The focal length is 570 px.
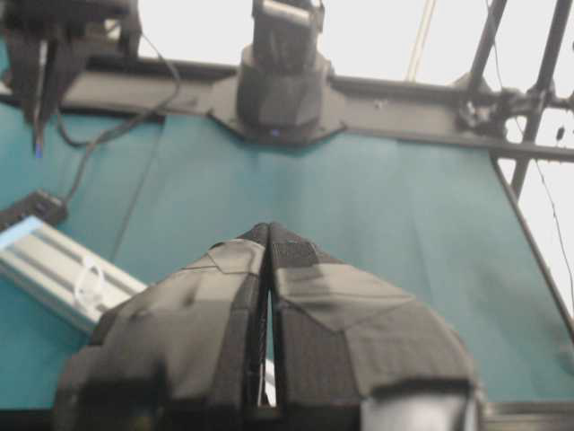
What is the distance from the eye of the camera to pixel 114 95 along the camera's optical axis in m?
0.854

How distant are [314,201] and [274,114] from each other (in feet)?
0.522

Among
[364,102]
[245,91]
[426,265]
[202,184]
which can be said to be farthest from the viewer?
[364,102]

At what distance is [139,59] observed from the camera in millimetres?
945

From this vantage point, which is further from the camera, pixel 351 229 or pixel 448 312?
pixel 351 229

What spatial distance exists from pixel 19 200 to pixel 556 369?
57.1 cm

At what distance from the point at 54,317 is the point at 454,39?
1.188 meters

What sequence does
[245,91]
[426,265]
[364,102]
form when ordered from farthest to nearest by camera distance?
[364,102] > [245,91] > [426,265]

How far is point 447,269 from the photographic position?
2.041 ft

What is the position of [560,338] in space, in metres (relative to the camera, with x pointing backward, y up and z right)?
(-0.558, -0.125, 0.278)

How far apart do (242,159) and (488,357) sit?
0.387m

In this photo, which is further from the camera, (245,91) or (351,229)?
(245,91)

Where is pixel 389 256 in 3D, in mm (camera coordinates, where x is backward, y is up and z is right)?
(-630, -50, 125)

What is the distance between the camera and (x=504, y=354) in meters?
0.537

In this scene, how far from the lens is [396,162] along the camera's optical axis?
78.2 cm

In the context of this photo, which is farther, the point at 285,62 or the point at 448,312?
the point at 285,62

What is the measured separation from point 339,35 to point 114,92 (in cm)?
71.7

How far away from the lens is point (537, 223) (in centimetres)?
70.4

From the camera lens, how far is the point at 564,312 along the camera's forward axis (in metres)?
0.587

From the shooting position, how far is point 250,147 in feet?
2.550

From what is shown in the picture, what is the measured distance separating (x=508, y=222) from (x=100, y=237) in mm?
480

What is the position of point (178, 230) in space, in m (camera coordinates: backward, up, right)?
(-0.633, -0.021, -0.109)

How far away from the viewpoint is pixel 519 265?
0.639 meters
